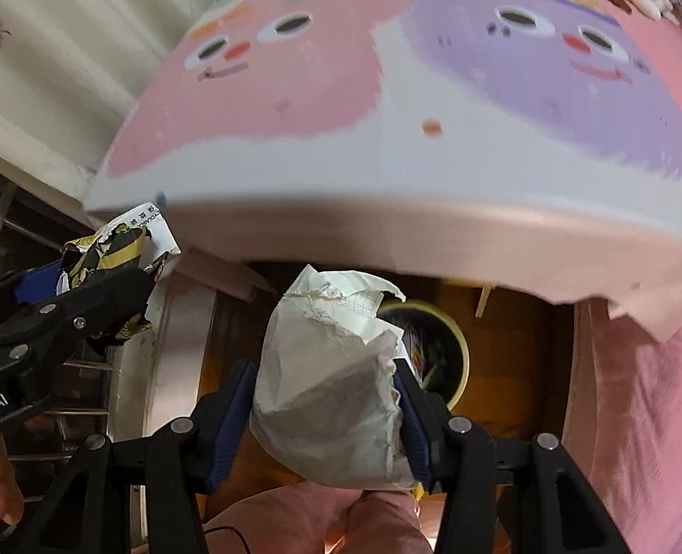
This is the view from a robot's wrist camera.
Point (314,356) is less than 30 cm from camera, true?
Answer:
yes
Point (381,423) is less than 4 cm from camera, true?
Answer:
no
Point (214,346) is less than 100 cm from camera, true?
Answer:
yes
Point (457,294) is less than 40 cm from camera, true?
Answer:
no
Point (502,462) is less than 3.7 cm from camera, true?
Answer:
no
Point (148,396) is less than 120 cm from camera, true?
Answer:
yes
